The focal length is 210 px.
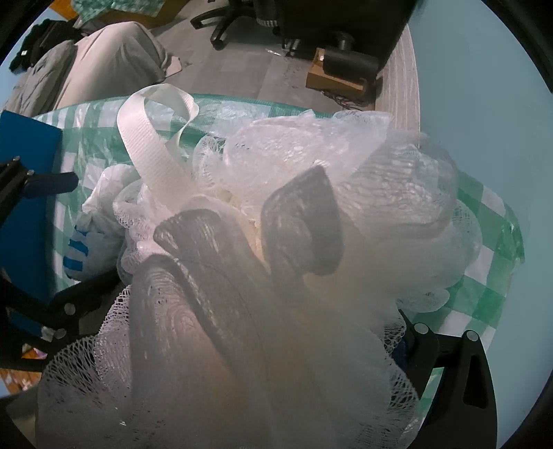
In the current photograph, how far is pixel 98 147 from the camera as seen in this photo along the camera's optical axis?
15.6 cm

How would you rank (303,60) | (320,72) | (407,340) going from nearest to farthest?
1. (407,340)
2. (320,72)
3. (303,60)

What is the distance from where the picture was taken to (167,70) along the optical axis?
2.842 feet

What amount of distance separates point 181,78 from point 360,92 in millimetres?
888

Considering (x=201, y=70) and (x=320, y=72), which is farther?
(x=201, y=70)

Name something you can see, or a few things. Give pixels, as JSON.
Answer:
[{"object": "white mesh bath pouf", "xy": [294, 263]}]

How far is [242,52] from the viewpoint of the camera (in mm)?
832

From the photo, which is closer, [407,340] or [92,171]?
[407,340]

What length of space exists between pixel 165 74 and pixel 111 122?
110.2 centimetres

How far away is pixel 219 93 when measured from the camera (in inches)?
33.48

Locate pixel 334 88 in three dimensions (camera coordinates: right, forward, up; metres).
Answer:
(0.282, 0.746, 0.575)

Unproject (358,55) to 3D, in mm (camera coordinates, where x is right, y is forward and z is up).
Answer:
(362, 593, 672)

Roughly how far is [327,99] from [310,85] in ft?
0.32

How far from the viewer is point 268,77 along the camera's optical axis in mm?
825

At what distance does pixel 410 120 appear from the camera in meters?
0.46

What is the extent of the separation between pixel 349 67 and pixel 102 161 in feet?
2.81

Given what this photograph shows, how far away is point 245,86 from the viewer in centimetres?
83.7

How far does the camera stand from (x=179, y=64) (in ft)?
2.82
